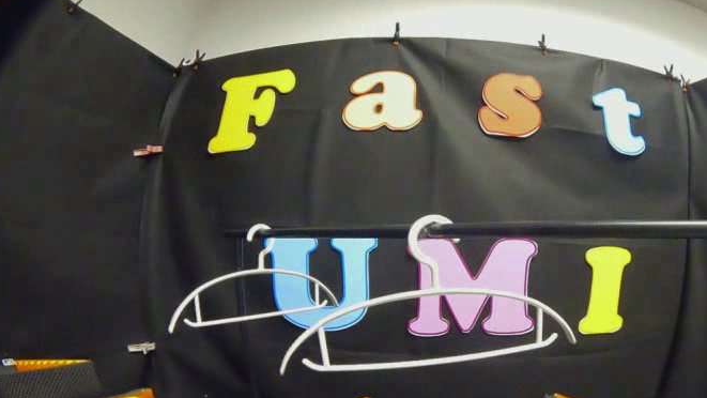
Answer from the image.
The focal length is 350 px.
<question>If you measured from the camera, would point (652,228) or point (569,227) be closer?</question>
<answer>Point (652,228)</answer>
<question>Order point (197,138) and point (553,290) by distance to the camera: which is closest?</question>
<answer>Point (553,290)</answer>
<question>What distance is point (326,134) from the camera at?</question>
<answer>1006 mm</answer>
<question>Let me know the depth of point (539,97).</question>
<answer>937 mm</answer>
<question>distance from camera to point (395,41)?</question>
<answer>1053 mm</answer>
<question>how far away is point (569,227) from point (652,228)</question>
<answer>82 mm</answer>
